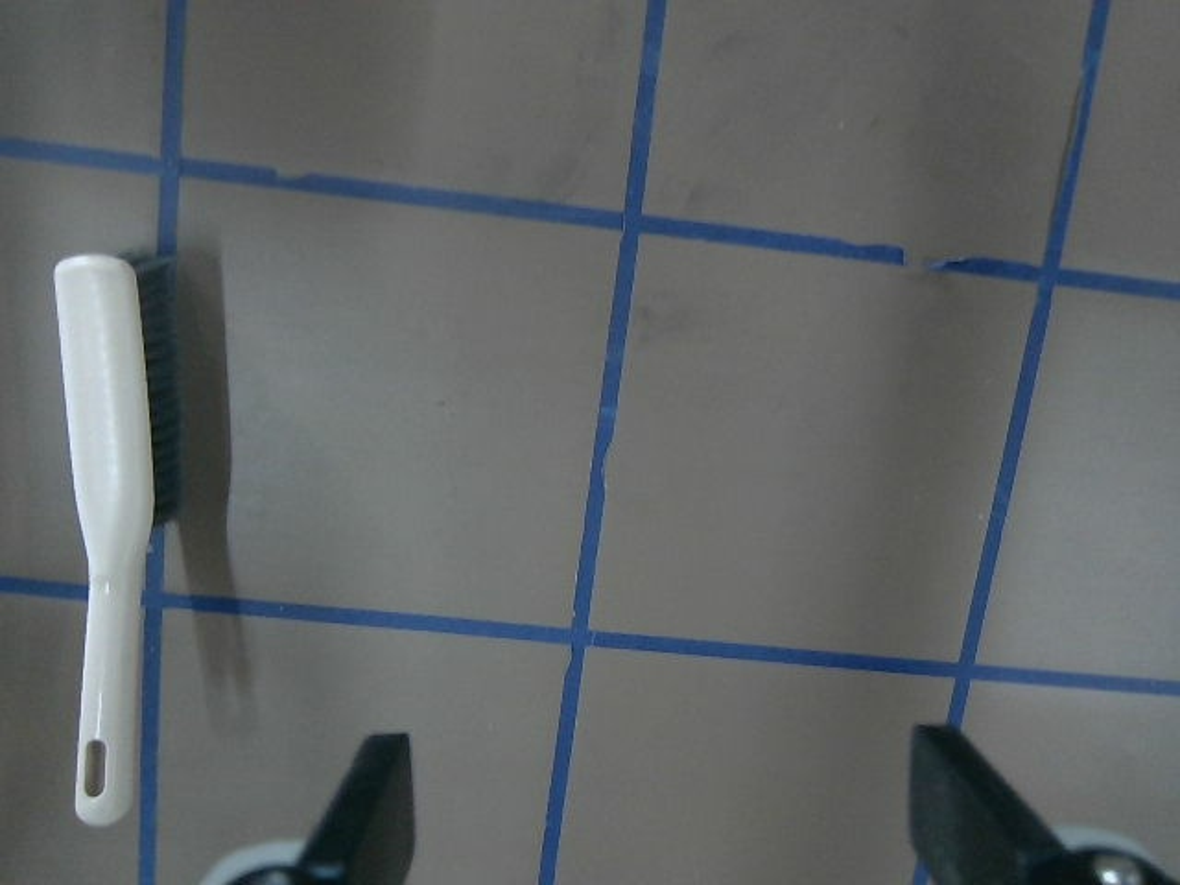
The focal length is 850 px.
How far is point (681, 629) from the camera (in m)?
0.504
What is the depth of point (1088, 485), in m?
0.501
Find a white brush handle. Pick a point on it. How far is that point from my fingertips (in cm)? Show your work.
Where the fingertips would meet: at (658, 757), depth ≈ 16.0 cm
White brush handle: at (104, 373), depth ≈ 41.0 cm
Ahead = object depth - fingertip depth = 41.0 - 16.0 = 25.0 cm
Right of the fingertips ≈ -25.1 cm
Down from the fingertips ≈ -9.1 cm
Distance = sqrt(ahead^2 + right^2 + down^2) = sqrt(25.0^2 + (-25.1)^2 + (-9.1)^2) = 36.6 cm
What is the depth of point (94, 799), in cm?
41.2
